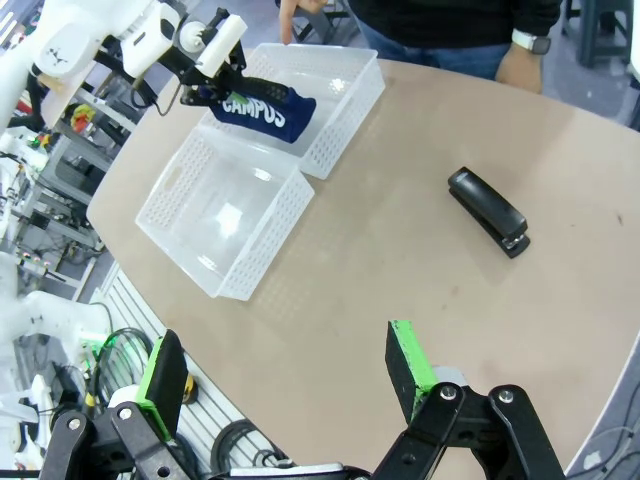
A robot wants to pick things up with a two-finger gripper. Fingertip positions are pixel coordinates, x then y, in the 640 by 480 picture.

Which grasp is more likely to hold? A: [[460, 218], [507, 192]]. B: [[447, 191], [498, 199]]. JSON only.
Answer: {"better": "A", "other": "finger_hits_object"}

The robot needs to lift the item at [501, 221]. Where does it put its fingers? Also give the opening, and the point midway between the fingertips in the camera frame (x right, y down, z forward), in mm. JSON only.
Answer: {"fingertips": [[468, 222], [503, 193]], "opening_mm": 55, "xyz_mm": [190, -46, 386]}

